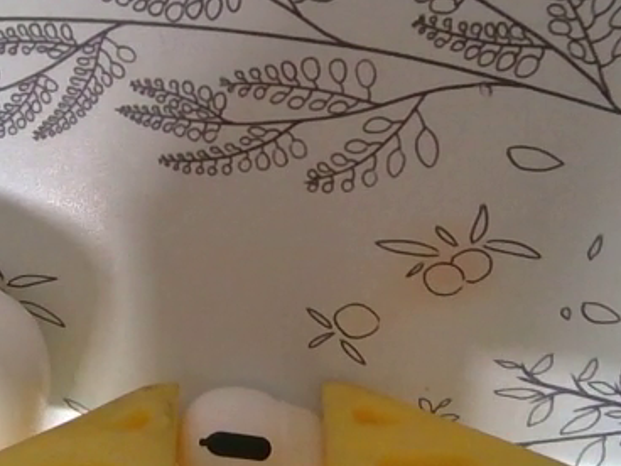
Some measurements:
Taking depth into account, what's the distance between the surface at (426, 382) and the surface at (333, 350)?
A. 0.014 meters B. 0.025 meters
A.
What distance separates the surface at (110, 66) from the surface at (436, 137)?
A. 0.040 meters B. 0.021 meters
A.
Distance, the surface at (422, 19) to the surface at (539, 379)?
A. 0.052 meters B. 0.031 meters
A.
